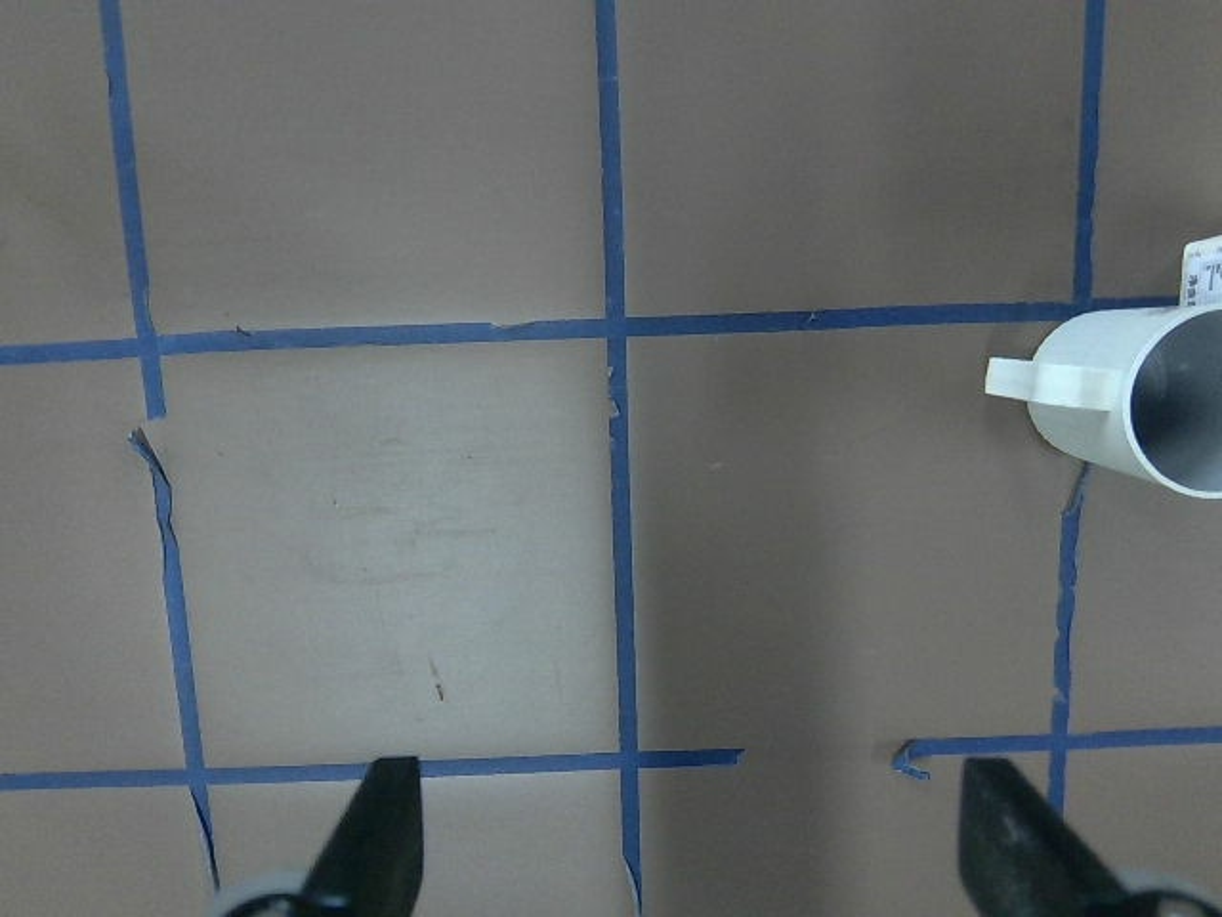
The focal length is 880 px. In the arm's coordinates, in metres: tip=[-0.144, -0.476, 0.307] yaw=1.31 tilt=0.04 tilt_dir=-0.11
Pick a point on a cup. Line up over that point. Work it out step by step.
Cup: pixel (1127, 392)
Where the gripper would land: (635, 482)
Error right in the image ≈ 0.200 m
Error up in the image ≈ 0.053 m
Image right, in the arm's axes = (cos(yaw), sin(yaw)) = (cos(1.31), sin(1.31)) = (0.258, 0.966)
Image up, in the arm's axes = (-sin(yaw), cos(yaw)) = (-0.966, 0.258)
Move = error right × image right + error up × image up = 0.200 × (0.258, 0.966) + 0.053 × (-0.966, 0.258) = (0.000, 0.207) m
Goal = tip + move = (-0.144, -0.476) + (0.000, 0.207) = (-0.144, -0.269) m
Distance to move = √(0.000² + 0.207²) = 0.207 m
Lined up already (within 0.02 m)? 0.207 ≥ 0.02, so no
